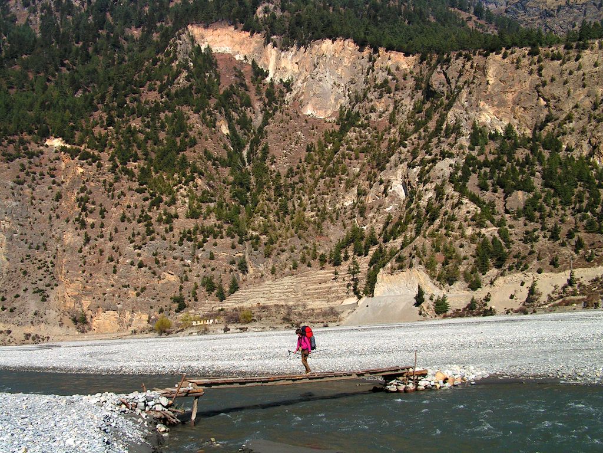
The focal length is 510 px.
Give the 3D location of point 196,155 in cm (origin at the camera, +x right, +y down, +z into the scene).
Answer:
(-1521, -1027, 7438)

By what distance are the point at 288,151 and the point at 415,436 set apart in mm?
69312

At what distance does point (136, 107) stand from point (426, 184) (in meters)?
46.3

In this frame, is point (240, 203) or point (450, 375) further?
point (240, 203)

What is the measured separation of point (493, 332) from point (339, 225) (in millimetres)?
37986

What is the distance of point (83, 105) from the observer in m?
78.2

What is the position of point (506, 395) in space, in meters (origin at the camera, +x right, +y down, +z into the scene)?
(6.39, 5.27, 16.05)

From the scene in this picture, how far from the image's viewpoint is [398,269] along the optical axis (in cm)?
4975

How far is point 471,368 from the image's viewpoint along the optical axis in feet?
64.6

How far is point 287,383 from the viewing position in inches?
760

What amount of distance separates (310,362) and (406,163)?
43921mm

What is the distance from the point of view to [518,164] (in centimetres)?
5569

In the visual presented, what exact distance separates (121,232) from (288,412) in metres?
52.3

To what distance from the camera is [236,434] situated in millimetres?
14508

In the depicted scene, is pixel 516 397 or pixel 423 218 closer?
pixel 516 397

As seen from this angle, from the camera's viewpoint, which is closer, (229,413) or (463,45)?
(229,413)

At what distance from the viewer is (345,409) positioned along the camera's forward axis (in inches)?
660

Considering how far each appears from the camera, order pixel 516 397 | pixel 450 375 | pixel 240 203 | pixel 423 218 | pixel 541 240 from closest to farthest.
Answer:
pixel 516 397 < pixel 450 375 < pixel 541 240 < pixel 423 218 < pixel 240 203

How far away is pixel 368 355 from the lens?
26.2 meters

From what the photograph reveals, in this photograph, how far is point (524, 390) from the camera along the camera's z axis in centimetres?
1650

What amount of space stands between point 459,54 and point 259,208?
35250 millimetres

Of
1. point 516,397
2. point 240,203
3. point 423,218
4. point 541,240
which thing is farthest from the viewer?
point 240,203

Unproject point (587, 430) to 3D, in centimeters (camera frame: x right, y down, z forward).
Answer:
(678, 483, 1220)
